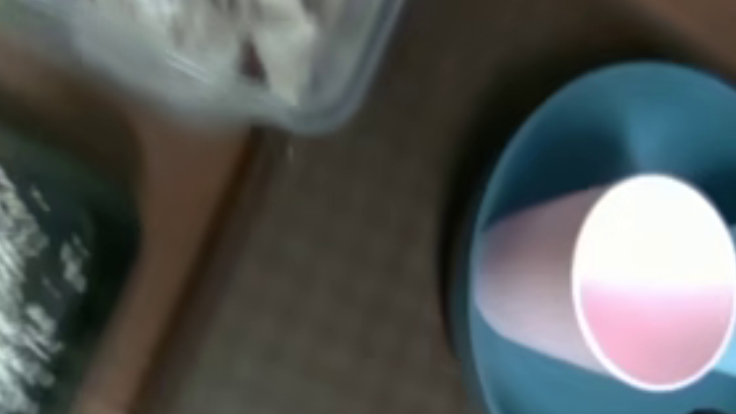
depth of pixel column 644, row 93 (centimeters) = 40
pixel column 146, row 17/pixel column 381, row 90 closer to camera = pixel column 146, row 17
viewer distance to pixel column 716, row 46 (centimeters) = 47
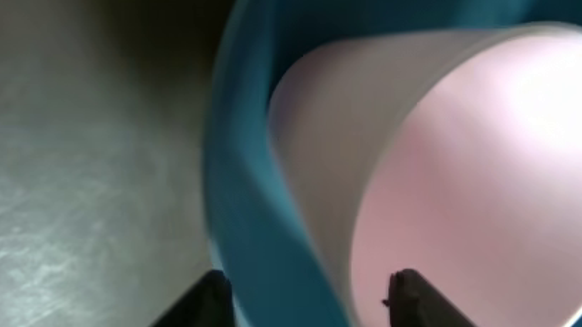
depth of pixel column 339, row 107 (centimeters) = 9
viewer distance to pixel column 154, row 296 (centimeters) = 17
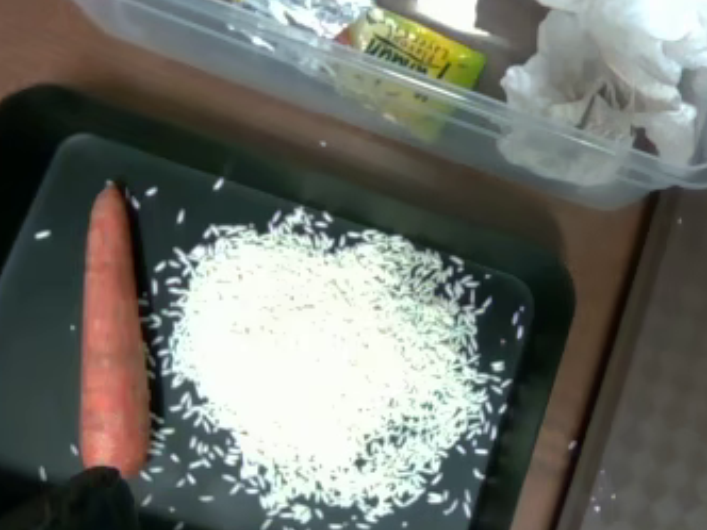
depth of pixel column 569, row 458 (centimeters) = 32
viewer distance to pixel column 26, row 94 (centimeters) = 32
